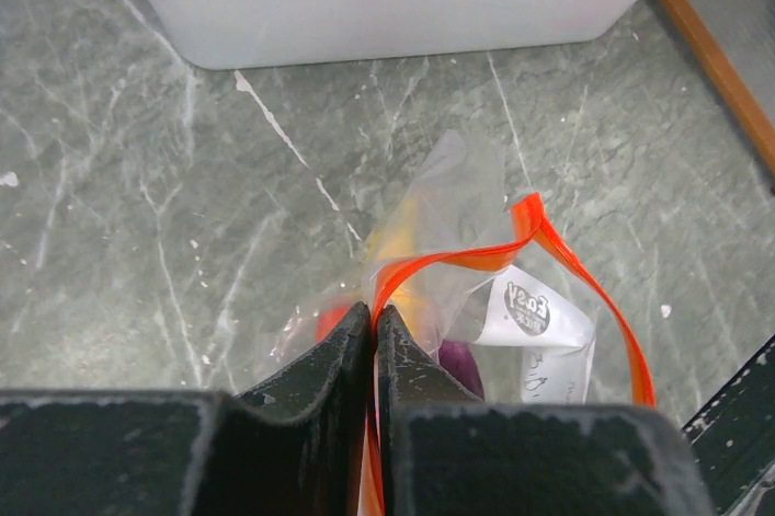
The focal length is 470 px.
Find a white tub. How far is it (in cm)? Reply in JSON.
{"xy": [238, 29], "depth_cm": 31.5}
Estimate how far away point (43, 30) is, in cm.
36.0
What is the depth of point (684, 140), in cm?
42.5
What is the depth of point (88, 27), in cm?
36.6
